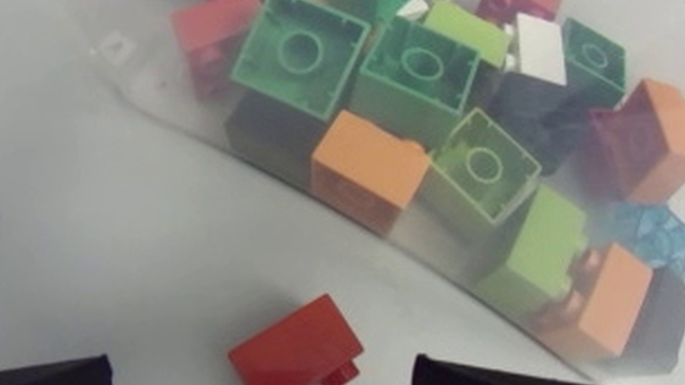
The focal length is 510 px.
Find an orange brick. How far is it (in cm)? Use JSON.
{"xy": [370, 164], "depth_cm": 12.3}
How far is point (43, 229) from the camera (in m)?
0.177
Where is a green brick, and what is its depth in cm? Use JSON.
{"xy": [419, 66], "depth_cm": 7.7}
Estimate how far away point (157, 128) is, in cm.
19.0
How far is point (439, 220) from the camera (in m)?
0.127
